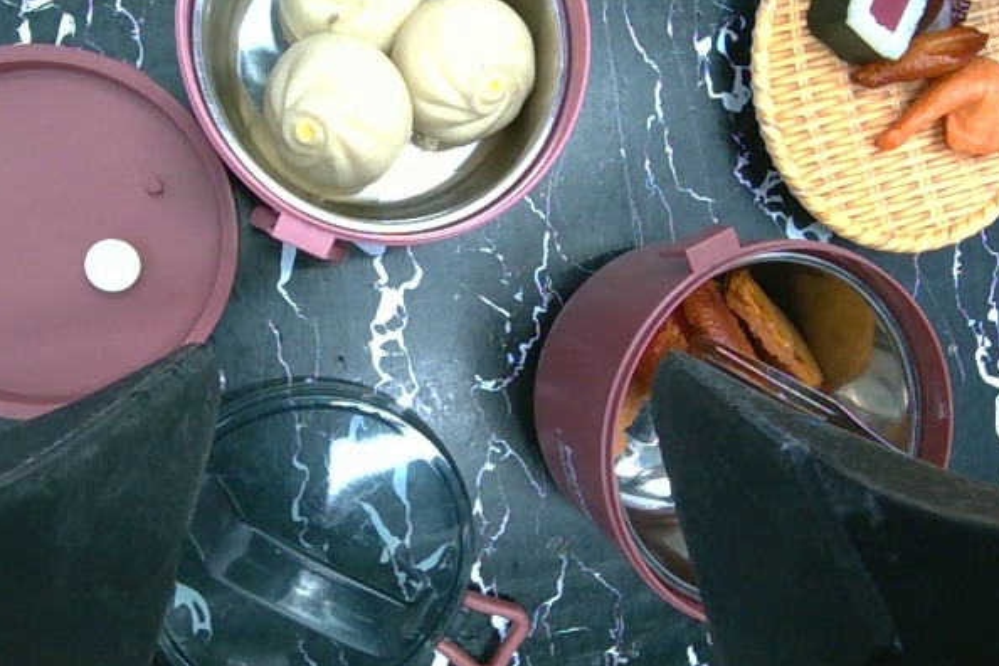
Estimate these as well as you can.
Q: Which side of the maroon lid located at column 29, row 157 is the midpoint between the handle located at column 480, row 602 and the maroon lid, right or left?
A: Right.
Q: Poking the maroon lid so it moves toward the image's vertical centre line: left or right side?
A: Left.
